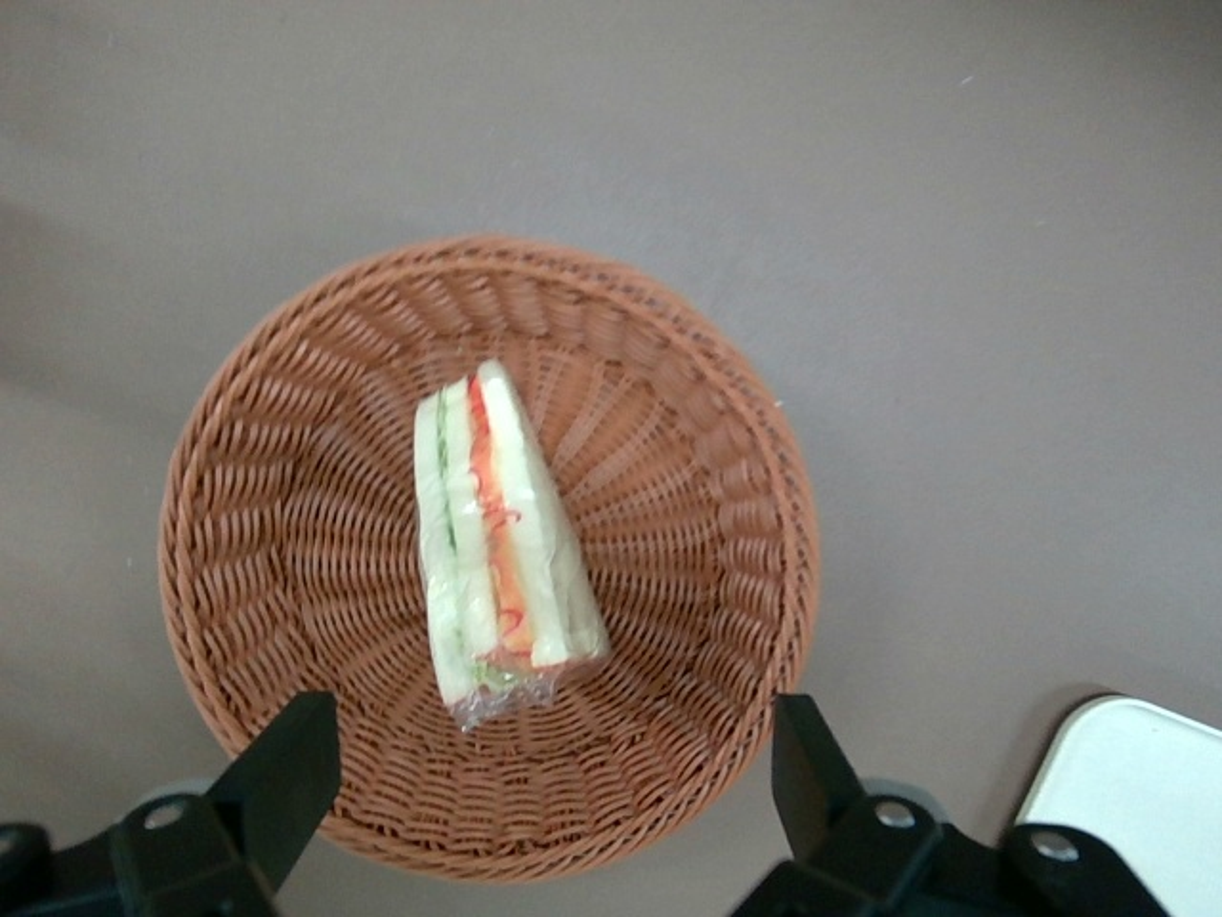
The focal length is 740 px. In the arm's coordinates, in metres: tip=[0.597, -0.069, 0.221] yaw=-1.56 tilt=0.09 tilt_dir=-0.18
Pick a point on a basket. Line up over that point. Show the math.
Basket: at (659, 516)
Spot straight below the gripper: (579, 572)
Error right in the image ≈ 0.038 m
Error up in the image ≈ 0.012 m
Image right, in the arm's axes = (cos(yaw), sin(yaw)) = (cos(-1.56), sin(-1.56)) = (0.011, -1.000)
Image up, in the arm's axes = (-sin(yaw), cos(yaw)) = (1.000, 0.011)
Move = error right × image right + error up × image up = 0.038 × (0.011, -1.000) + 0.012 × (1.000, 0.011) = (0.012, -0.038) m
Target = tip + move = (0.597, -0.069) + (0.012, -0.038) = (0.609, -0.107) m
Distance to move = √(0.012² + (-0.038)²) = 0.040 m
Lined up before moving (within 0.02 m)? 0.040 ≥ 0.02, so no
